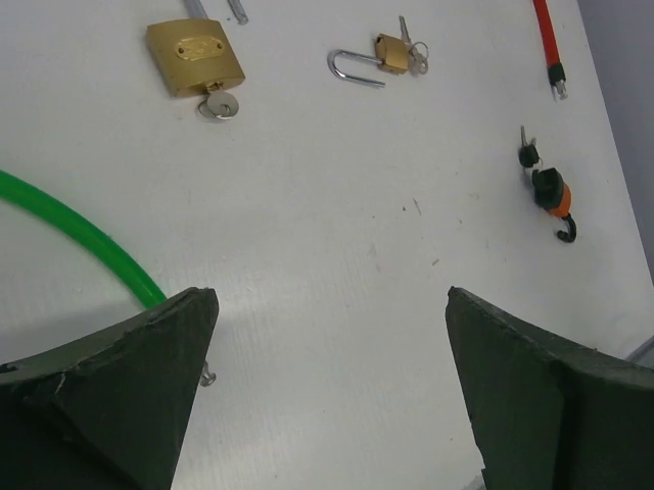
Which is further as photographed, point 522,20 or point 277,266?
point 522,20

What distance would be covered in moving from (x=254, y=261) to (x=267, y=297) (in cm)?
2.4

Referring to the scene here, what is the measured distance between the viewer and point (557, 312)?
0.44 meters

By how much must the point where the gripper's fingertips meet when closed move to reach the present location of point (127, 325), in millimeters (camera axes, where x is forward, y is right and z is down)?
(-46, -52, 2)

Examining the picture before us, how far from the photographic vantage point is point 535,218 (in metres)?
0.45

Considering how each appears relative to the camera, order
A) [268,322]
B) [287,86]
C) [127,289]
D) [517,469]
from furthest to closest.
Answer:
[287,86] > [268,322] > [127,289] > [517,469]

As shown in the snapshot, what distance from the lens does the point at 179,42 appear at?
0.23m

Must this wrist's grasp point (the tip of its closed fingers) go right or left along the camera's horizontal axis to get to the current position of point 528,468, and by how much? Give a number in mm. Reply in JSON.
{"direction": "right", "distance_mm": 44}

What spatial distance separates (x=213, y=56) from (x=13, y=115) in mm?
109

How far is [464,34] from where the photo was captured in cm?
43.3

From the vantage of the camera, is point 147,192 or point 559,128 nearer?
point 147,192

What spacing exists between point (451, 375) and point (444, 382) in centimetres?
1.1

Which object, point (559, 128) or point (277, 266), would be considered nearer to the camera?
point (277, 266)

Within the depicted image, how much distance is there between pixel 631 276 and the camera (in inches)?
22.47

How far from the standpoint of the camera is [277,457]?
238 mm

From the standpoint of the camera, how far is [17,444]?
0.06 meters

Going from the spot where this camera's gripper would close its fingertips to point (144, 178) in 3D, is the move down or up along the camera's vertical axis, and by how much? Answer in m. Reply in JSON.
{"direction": "up", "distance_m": 0.058}

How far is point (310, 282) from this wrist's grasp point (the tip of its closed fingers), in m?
0.12

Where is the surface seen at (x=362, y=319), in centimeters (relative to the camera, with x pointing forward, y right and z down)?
(29.1, 2.5, 5.1)

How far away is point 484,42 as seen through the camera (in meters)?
0.45

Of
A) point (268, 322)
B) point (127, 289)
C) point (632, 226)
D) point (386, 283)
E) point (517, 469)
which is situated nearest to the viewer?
point (517, 469)

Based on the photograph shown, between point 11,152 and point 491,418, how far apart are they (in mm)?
232

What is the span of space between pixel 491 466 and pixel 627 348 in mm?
556

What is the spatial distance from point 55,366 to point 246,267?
0.569 feet

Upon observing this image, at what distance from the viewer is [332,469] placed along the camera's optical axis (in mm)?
257

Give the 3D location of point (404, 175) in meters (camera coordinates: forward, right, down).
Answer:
(0.341, 0.065, -0.063)

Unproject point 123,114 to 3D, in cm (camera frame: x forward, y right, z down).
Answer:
(22.2, -11.4, -7.5)
